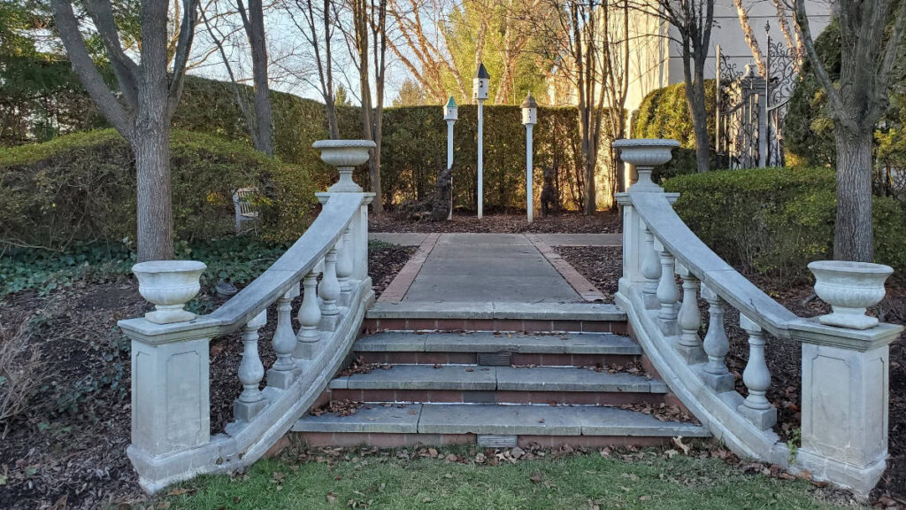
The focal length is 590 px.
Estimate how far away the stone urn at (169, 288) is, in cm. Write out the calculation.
Edges: (132, 267), (206, 267)
True size ≈ 33.7 cm
Apparent size = 206 - 132 = 74 px
Distance from the camera = focal length · true size / apparent size = 590 · 33.7 / 74 = 268.7 cm
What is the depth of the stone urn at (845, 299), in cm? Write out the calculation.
Edges: (809, 269), (893, 269)
True size ≈ 36.4 cm
Apparent size = 893 - 809 = 84 px
Distance from the camera = focal length · true size / apparent size = 590 · 36.4 / 84 = 255.7 cm
